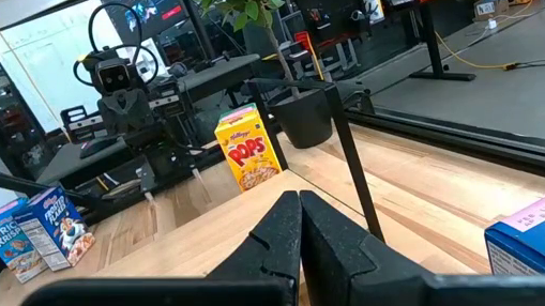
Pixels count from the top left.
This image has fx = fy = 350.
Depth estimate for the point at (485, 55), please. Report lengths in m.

3.39 metres

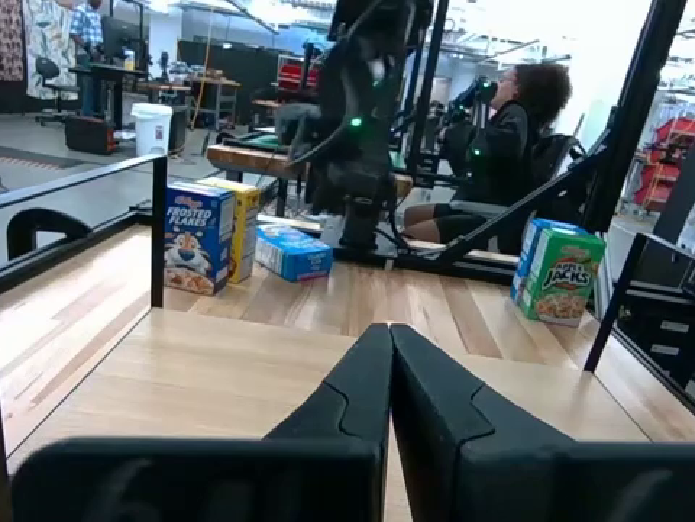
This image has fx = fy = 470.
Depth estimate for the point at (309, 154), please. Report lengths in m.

0.55 metres

